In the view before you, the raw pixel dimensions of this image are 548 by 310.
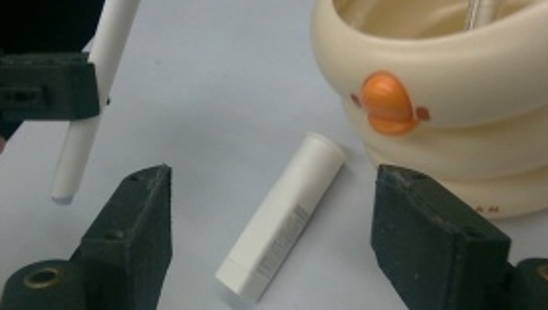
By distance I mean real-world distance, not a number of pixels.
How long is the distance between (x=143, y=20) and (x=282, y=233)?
0.33 metres

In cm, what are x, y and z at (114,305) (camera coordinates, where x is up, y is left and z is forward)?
(-2.4, 2.6, 6.6)

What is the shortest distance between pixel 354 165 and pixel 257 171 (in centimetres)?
6.0

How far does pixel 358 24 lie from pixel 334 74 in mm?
49

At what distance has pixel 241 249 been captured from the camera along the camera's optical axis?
0.21m

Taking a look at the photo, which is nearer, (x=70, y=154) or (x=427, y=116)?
(x=427, y=116)

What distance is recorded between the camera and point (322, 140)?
0.719 ft

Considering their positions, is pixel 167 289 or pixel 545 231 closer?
pixel 545 231

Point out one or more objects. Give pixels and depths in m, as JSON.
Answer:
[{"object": "cream ringed holder", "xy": [499, 92], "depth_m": 0.121}, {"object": "short white tube", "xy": [286, 215], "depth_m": 0.209}]

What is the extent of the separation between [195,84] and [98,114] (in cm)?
16.8

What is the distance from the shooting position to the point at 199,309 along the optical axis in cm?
22.7

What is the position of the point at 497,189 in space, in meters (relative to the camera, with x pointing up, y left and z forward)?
(-0.013, -0.080, 0.163)

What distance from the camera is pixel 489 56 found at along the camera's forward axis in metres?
0.12

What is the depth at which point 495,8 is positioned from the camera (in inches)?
6.29

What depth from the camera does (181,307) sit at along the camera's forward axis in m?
0.23

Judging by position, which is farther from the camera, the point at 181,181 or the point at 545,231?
the point at 181,181

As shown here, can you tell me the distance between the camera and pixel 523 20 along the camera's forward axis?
11.4 cm

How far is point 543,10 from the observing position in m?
0.11
